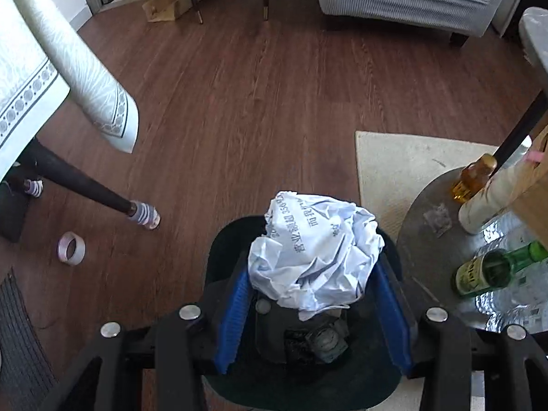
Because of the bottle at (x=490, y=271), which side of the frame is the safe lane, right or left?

left

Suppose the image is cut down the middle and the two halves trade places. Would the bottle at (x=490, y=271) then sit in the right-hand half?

no

